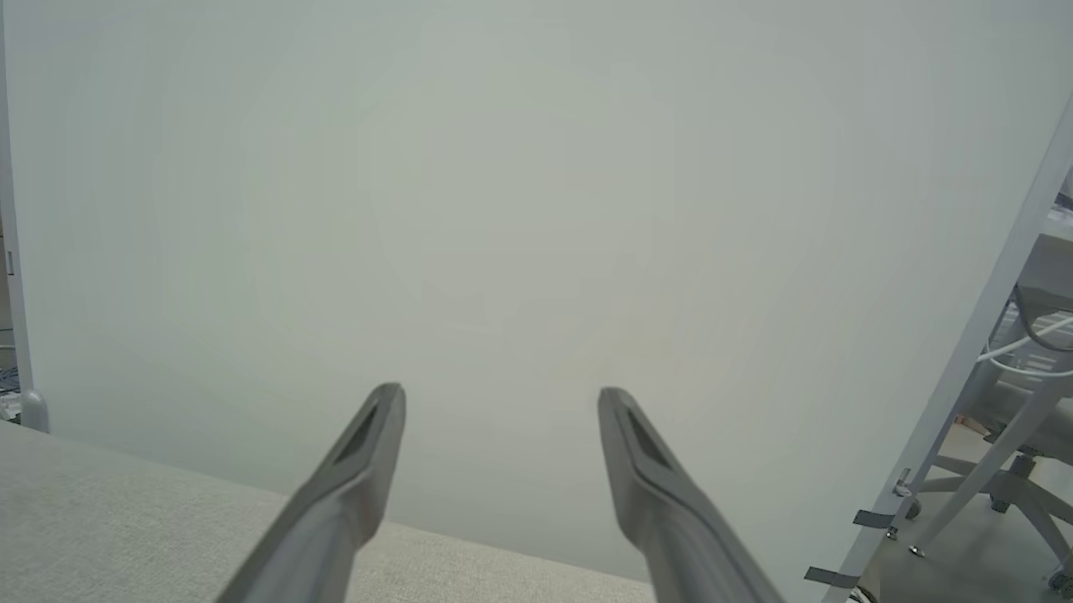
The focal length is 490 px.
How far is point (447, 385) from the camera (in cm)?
60.2
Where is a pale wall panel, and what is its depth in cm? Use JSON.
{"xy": [485, 197], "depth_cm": 53.0}
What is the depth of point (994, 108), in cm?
42.0
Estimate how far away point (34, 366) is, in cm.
72.8
